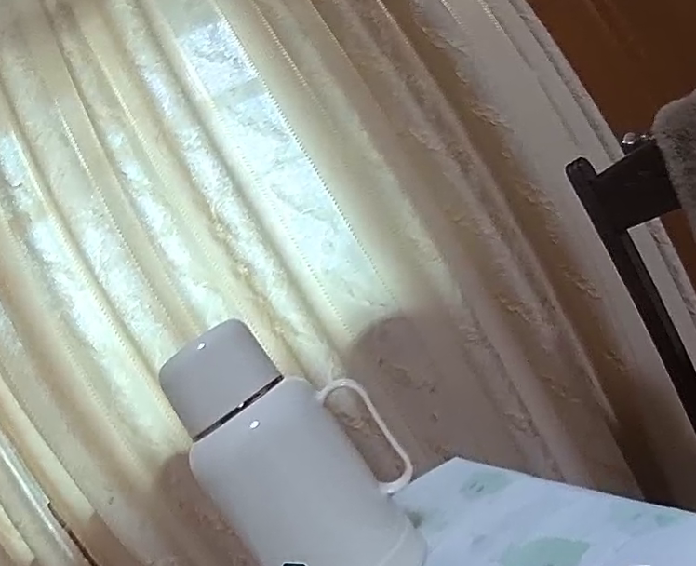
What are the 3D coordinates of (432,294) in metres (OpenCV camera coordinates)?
(0.157, 0.021, 1.072)

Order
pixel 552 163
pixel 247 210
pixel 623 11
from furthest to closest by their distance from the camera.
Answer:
pixel 623 11, pixel 552 163, pixel 247 210

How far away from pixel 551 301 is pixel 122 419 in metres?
0.873

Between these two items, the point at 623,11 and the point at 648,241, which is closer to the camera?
the point at 648,241

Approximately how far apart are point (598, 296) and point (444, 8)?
27.40 inches

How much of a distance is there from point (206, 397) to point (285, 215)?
681 mm

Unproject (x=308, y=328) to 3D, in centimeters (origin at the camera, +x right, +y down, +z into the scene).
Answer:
(-6.7, 7.5, 96.9)

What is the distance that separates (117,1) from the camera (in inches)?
40.13

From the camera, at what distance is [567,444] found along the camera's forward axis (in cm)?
110.0

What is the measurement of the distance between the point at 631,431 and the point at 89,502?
1134 mm

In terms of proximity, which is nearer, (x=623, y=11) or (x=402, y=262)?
(x=402, y=262)

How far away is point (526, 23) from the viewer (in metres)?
1.154

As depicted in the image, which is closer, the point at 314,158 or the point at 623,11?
the point at 314,158

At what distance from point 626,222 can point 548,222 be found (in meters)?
0.423

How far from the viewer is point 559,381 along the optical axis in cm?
112.1

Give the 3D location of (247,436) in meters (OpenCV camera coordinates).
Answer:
(-0.074, 0.106, 0.396)

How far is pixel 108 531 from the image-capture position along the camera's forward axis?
896 millimetres

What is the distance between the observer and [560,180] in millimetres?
1093

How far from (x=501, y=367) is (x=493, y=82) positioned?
1.912 feet

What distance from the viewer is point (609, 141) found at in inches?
45.77

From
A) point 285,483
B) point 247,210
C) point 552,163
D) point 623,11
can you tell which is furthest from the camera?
point 623,11

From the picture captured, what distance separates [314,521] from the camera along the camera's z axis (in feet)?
1.281

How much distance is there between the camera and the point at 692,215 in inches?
23.01
